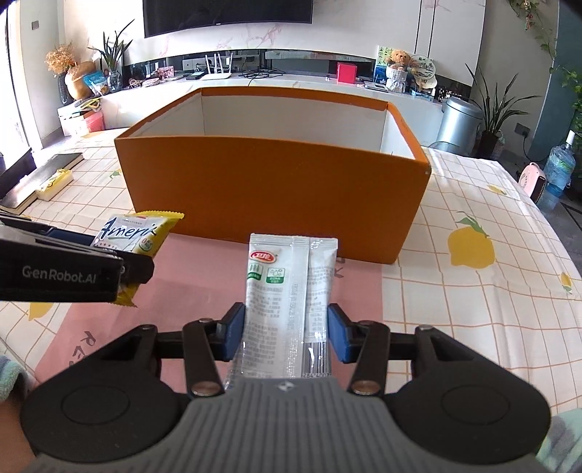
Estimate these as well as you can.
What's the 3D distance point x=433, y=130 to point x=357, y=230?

172.3 centimeters

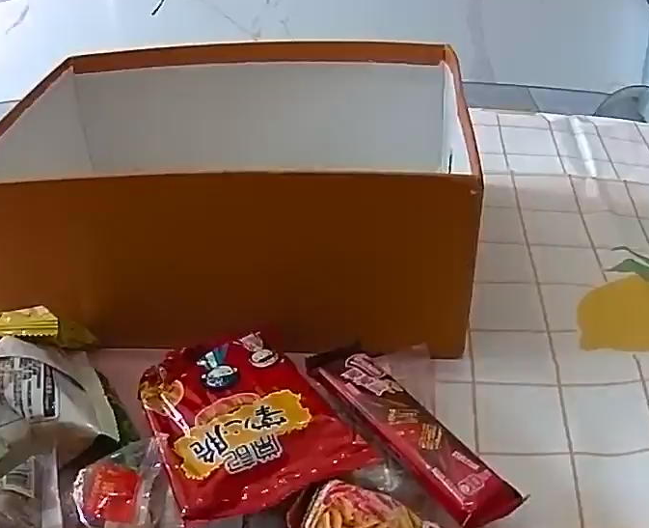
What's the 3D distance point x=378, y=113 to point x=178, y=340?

26.0 centimeters

